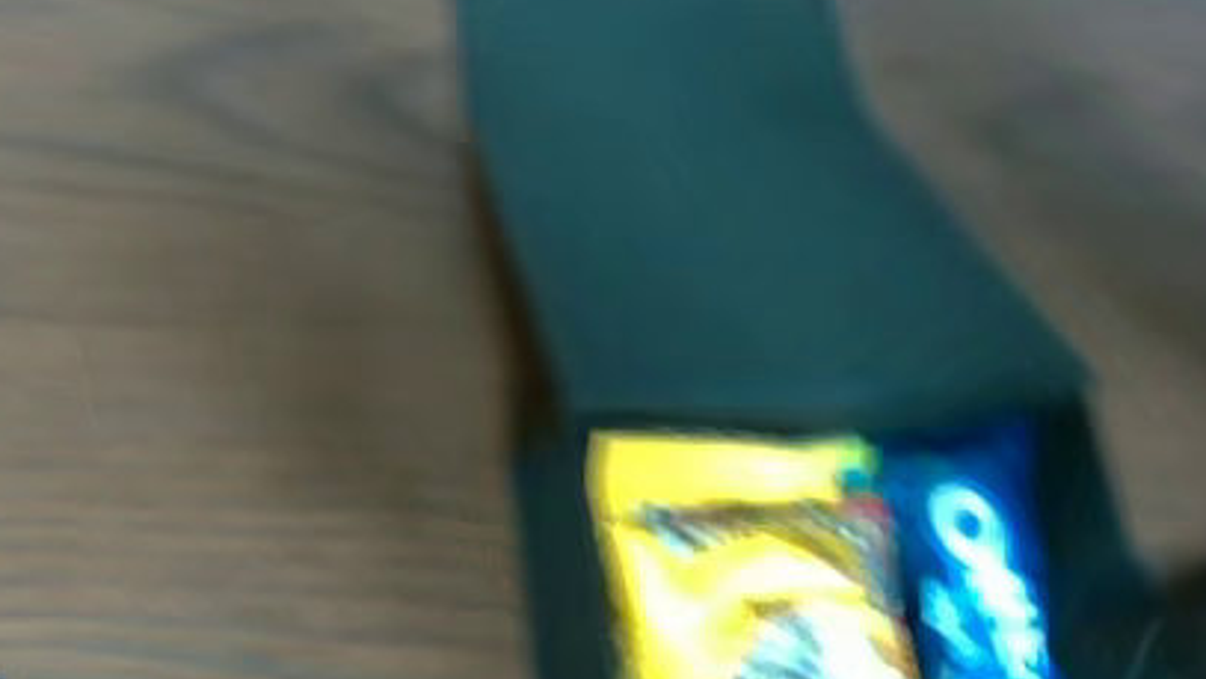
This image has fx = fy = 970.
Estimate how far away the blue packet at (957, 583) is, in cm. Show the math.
Physical size ≈ 4.7 cm
Endpoints: (905, 590), (1040, 574)
Size in the image = √((1040 − 905)² + (590 − 574)²) = 136 px
Depth = focal length × physical size / size in the image = 970 × 4.7 / 136 = 33.5 cm
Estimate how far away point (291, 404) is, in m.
0.367
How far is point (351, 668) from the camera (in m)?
0.341
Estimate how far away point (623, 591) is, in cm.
28.7
